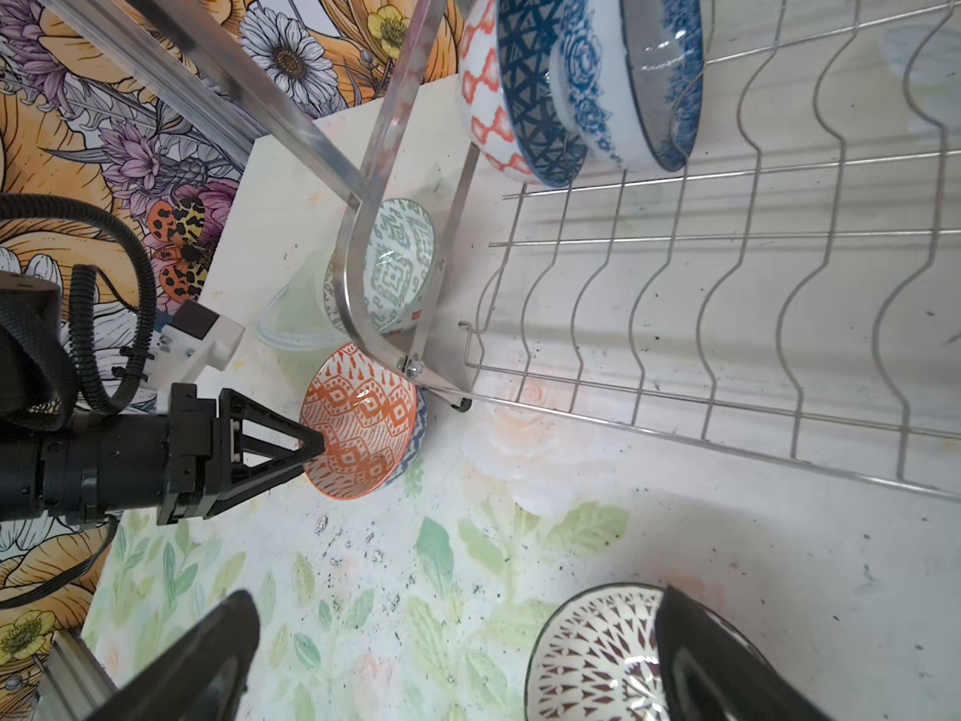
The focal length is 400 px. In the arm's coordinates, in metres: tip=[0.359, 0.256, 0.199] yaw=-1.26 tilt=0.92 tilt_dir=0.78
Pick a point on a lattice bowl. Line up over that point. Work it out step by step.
Lattice bowl: at (593, 661)
Going straight down, the gripper lands at: (603, 558)
Offset right in the image ~ -0.007 m
Offset up in the image ~ -0.047 m
Image right, in the arm's axes = (cos(yaw), sin(yaw)) = (cos(-1.26), sin(-1.26)) = (0.306, -0.952)
Image up, in the arm's axes = (-sin(yaw), cos(yaw)) = (0.952, 0.306)
Move = offset right * image right + offset up * image up = -0.007 * (0.306, -0.952) + (-0.047) * (0.952, 0.306) = (-0.047, -0.008) m
Goal = tip + move = (0.359, 0.256) + (-0.047, -0.008) = (0.312, 0.248) m
Length of the move = sqrt((-0.047)**2 + (-0.008)**2) = 0.048 m
Lined up to begin with (within 0.02 m)? 0.048 >= 0.02, so no
